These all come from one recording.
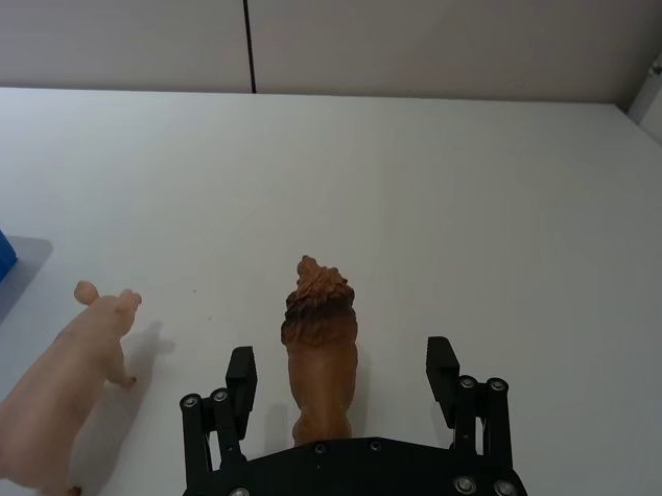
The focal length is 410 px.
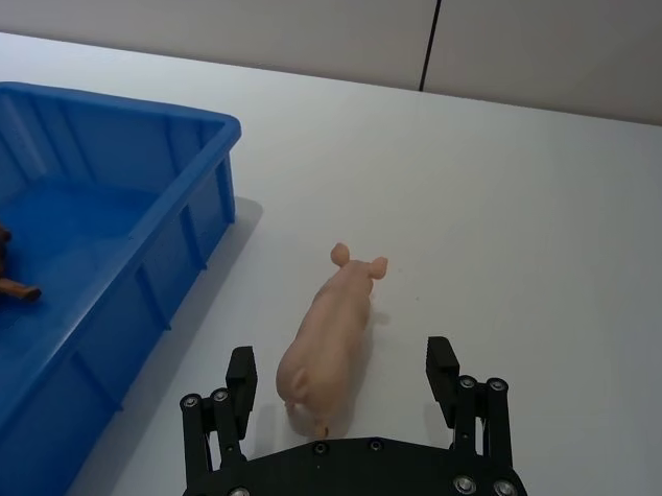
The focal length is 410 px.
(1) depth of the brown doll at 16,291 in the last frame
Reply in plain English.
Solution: 22.4 cm or so.
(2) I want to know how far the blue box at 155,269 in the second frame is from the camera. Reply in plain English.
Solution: It's roughly 19.9 cm from the lens.
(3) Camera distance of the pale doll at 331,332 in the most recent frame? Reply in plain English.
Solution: It's 17.5 cm away.
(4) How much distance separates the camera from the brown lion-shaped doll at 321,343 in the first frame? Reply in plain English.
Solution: The camera is 15.9 cm from the brown lion-shaped doll at 321,343 in the first frame.
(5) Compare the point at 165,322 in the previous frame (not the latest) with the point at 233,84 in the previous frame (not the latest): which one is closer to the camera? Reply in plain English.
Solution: I'd say the point at 165,322 in the previous frame (not the latest).
